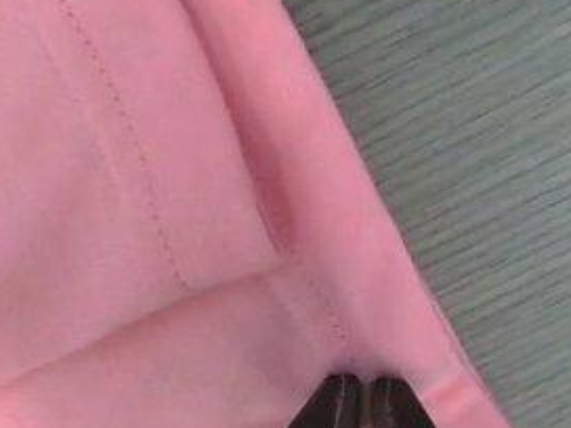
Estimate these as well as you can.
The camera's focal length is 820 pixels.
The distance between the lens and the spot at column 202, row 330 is 15.1 centimetres.
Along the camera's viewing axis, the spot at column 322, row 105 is 14.3 centimetres out.
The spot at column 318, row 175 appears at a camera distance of 14.5 centimetres.
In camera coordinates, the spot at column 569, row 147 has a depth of 14.3 centimetres.
